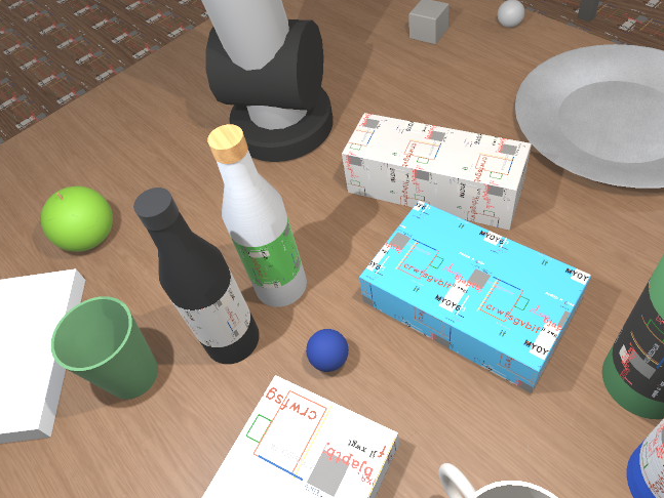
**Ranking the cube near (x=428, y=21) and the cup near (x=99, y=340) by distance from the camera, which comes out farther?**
cube

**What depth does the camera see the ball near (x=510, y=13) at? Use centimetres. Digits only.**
86.0

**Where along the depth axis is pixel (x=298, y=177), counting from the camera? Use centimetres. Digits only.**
76.2

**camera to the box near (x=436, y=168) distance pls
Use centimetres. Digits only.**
64.4

